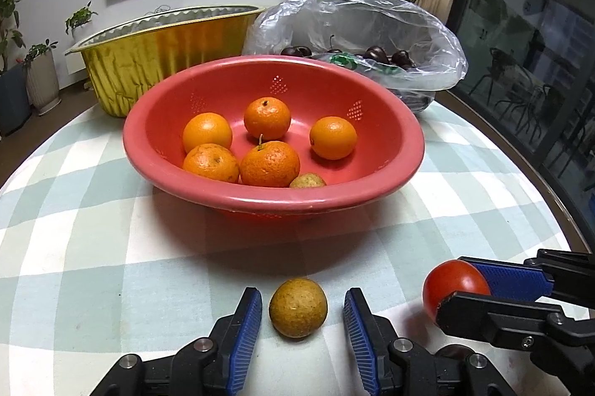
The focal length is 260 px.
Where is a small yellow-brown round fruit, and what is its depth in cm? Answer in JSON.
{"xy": [298, 314], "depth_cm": 10.7}
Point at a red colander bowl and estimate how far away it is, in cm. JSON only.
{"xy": [394, 180], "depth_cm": 11.4}
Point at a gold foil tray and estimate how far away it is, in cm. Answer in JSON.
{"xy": [164, 63], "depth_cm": 17.5}
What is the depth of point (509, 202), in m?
0.224
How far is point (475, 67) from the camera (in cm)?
183.7
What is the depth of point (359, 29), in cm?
28.3
